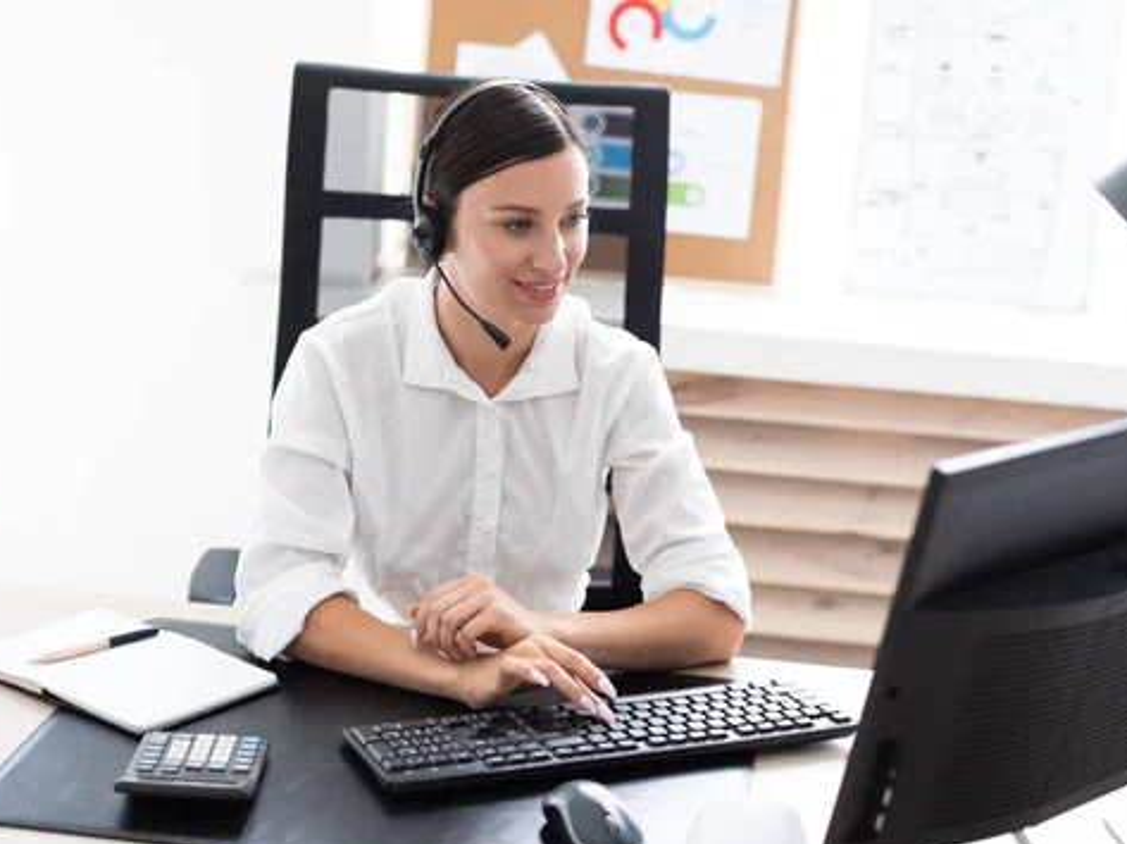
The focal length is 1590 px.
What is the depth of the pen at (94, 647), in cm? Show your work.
Opposite edges: (30, 664), (159, 629)
Physical size across the view: about 11.8 cm
Size in pixels = sqrt((159 - 30)^2 + (664 - 629)^2) = 134 px
Distance from the camera = focal length * physical size / size in pixels = 1590 * 11.8 / 134 = 140.0 cm
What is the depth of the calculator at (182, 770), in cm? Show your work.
Opposite edges: (129, 761), (264, 769)
Physical size across the view: about 9.9 cm
Size in pixels = sqrt((264 - 129)^2 + (769 - 761)^2) = 135 px
Distance from the camera = focal length * physical size / size in pixels = 1590 * 9.9 / 135 = 116.6 cm
